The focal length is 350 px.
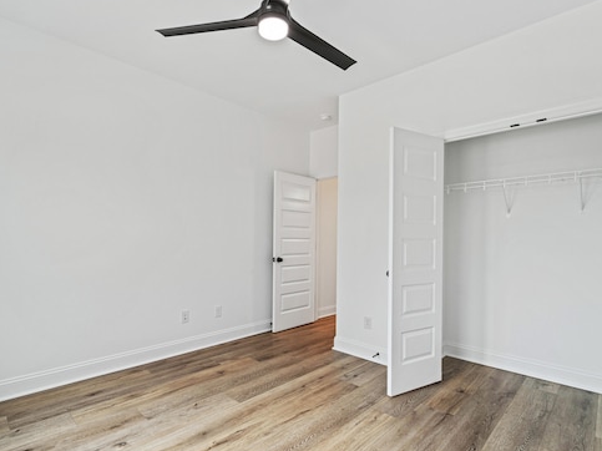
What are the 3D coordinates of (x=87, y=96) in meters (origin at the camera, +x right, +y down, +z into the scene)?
(-1.89, -1.14, 3.01)

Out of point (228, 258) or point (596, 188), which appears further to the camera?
point (228, 258)

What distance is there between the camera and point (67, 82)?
2.90m

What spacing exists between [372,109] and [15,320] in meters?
3.73

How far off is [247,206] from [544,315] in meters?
3.24

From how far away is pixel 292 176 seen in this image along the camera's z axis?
186 inches

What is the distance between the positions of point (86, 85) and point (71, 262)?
1555 millimetres

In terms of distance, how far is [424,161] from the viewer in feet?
10.1

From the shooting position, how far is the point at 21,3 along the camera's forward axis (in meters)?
2.42

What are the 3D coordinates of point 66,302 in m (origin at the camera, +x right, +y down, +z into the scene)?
(-1.99, 0.65, 2.85)

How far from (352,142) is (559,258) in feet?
7.22

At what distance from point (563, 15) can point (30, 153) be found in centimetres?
413

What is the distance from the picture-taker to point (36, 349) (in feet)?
8.81

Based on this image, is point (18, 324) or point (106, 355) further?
point (106, 355)

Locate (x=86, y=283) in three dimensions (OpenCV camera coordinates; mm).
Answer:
(-1890, 512, 2969)

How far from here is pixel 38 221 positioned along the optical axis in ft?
8.89

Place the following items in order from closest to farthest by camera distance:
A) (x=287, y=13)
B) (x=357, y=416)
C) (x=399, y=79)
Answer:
(x=287, y=13), (x=357, y=416), (x=399, y=79)

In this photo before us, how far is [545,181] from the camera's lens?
322 centimetres

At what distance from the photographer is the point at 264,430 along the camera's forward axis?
2.24 m

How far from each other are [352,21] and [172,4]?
4.30ft

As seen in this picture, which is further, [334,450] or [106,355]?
[106,355]

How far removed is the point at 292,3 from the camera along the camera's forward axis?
8.09 feet

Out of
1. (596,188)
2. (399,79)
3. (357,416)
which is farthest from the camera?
(399,79)
